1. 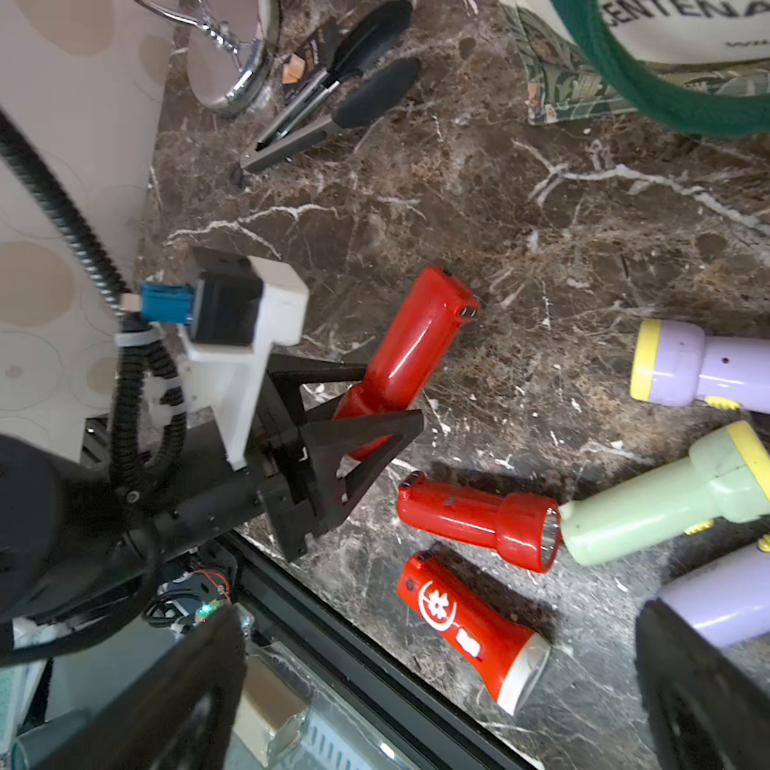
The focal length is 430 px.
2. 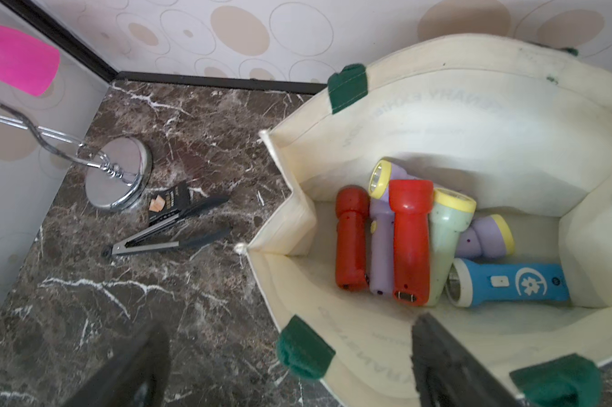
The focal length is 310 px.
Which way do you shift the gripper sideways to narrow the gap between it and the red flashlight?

right

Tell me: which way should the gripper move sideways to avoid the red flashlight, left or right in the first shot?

left

